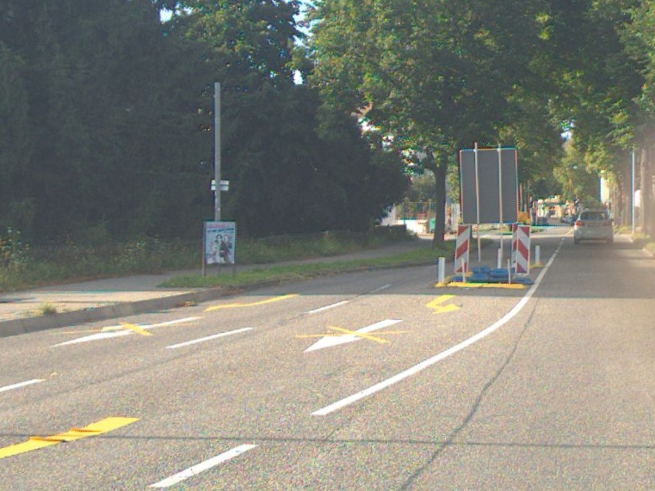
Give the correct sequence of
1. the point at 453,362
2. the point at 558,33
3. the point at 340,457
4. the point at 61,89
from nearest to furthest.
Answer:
the point at 340,457 < the point at 453,362 < the point at 61,89 < the point at 558,33

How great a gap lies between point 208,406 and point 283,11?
5040cm

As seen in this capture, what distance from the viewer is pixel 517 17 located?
48.0 meters

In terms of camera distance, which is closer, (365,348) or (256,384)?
(256,384)

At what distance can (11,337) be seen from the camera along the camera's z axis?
60.4ft

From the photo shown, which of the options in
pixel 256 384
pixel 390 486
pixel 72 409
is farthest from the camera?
pixel 256 384

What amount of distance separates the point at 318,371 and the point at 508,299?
12.1 meters

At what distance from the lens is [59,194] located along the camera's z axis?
37315 millimetres

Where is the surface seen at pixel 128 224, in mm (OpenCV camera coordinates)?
(-5090, -529, 37119)

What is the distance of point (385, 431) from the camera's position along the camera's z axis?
10.2 metres

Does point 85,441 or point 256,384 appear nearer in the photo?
point 85,441

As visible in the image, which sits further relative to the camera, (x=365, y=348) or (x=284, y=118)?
(x=284, y=118)

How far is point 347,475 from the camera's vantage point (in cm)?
842

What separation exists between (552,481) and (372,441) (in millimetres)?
1890

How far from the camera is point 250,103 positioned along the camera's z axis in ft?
190

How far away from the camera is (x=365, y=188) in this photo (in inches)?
2540

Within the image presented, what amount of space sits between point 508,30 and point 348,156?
18995 mm

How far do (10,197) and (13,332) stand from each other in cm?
1889

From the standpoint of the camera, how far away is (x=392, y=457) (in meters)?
9.04

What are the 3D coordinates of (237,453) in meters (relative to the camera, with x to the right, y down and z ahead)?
(-0.58, 1.29, 9.28)

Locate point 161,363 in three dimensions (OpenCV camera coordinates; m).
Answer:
(-1.67, 1.15, 14.63)

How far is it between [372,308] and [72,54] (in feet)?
55.8

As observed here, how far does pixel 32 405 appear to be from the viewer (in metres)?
11.6
